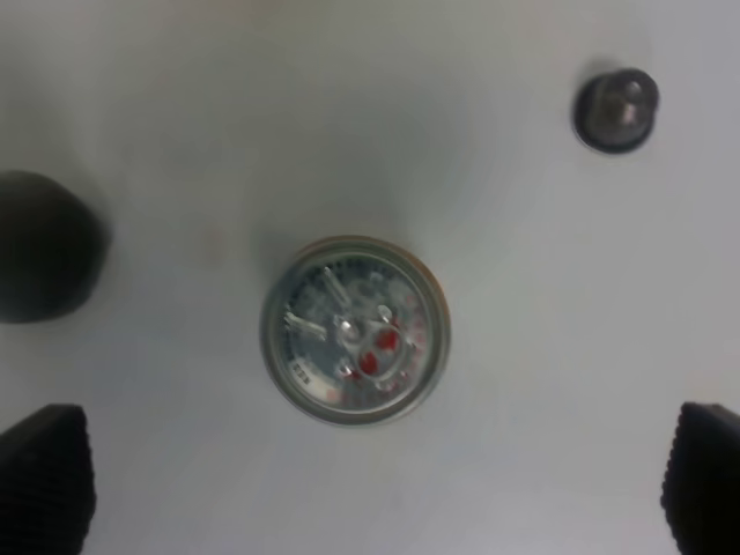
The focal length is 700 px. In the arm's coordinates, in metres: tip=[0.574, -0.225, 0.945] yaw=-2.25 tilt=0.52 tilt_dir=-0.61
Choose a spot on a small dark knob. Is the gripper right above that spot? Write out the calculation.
Small dark knob: at (615, 110)
Where the gripper would land: (383, 415)
Gap right in the picture ≈ 0.100 m
Gap up in the picture ≈ 0.122 m
Picture right, in the arm's axes = (cos(yaw), sin(yaw)) = (cos(-2.25), sin(-2.25)) = (-0.628, -0.778)
Picture up, in the arm's axes = (-sin(yaw), cos(yaw)) = (0.778, -0.628)
Move = gap right · picture right + gap up · picture up = 0.100 · (-0.628, -0.778) + 0.122 · (0.778, -0.628) = (0.032, -0.154) m
New position = tip + move = (0.574, -0.225) + (0.032, -0.154) = (0.606, -0.379) m
Length of the move = √(0.032² + (-0.154)²) = 0.157 m
Lined up (within 0.02 m)? 0.157 ≥ 0.02, so no
